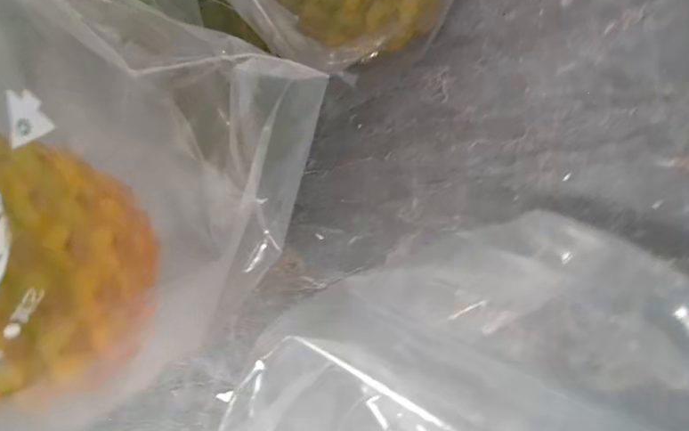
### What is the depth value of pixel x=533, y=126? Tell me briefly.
Around 0.327 metres.

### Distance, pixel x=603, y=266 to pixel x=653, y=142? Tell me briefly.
0.067 metres or so.

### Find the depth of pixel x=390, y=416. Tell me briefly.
Somewhere near 0.310 metres.

